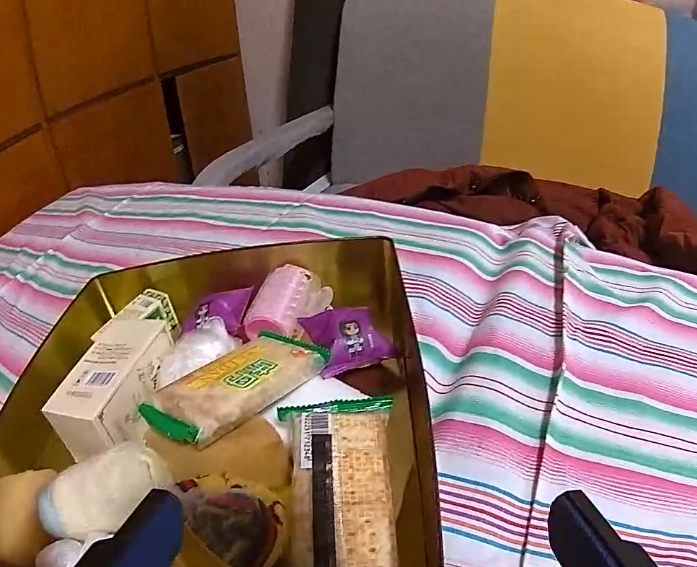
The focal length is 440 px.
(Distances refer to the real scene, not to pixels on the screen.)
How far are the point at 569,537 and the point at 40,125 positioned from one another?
3.771ft

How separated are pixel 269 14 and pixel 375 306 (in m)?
1.345

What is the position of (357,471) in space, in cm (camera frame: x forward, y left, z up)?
(19.6, -0.4, -8.8)

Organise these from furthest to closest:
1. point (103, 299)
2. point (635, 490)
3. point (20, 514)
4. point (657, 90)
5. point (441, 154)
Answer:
point (441, 154) → point (657, 90) → point (103, 299) → point (635, 490) → point (20, 514)

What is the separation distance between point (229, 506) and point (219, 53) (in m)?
1.490

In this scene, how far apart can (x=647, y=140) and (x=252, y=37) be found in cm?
124.9

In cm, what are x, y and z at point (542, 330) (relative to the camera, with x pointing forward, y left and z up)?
(32.2, -15.1, -3.3)

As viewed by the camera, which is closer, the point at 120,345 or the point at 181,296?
the point at 120,345

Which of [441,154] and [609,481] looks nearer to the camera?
[609,481]

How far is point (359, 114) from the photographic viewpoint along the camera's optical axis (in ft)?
3.429

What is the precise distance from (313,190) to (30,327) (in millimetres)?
854

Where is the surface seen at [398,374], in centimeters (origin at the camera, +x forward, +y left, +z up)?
(28.7, -3.3, -5.9)

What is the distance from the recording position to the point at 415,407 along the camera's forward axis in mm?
239

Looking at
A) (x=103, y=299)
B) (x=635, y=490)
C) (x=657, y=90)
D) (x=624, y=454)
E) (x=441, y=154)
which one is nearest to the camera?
(x=635, y=490)

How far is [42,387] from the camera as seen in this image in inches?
10.77

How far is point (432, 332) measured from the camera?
0.335 meters

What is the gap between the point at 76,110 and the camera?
2.927 ft

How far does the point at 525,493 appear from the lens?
0.694 ft

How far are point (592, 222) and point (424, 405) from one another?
662 mm

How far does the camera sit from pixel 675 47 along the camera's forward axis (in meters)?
0.646

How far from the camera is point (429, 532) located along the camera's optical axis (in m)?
0.169

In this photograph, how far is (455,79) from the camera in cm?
90.1

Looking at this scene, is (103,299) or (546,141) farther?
(546,141)
